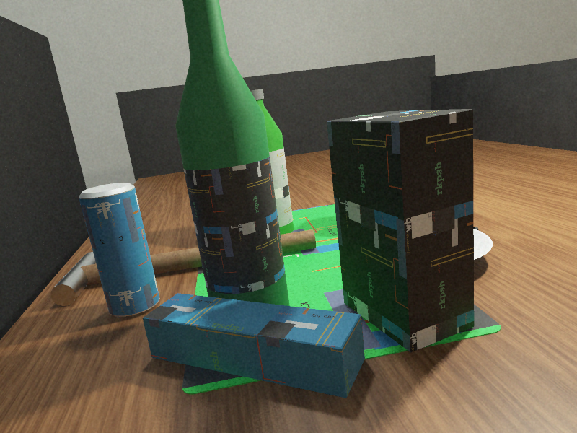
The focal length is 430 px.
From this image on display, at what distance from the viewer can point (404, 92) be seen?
150.5 cm

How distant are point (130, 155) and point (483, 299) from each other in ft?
4.04

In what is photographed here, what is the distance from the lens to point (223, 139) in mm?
335

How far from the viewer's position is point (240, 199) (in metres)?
0.35

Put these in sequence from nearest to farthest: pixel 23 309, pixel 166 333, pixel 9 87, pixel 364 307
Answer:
pixel 166 333
pixel 364 307
pixel 23 309
pixel 9 87

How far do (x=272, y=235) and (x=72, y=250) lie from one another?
98.2cm

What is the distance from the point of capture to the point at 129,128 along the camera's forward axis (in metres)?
1.36

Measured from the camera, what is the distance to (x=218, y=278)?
37.2 cm

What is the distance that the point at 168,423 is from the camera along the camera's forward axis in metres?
0.29

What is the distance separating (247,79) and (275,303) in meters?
1.14

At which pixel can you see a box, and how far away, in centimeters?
[260,341], 30.6 centimeters

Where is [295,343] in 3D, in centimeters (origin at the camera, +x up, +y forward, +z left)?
(-8.7, 29.2, -0.5)

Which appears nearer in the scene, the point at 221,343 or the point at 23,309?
the point at 221,343

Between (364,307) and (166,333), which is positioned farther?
(364,307)

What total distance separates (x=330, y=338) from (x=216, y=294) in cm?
13.0

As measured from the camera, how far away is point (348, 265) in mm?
387

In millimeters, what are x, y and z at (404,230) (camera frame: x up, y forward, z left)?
(-10, 299, -81)

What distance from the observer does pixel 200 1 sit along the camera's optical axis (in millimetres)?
330

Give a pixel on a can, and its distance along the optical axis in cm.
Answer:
(120, 248), 42.0 cm
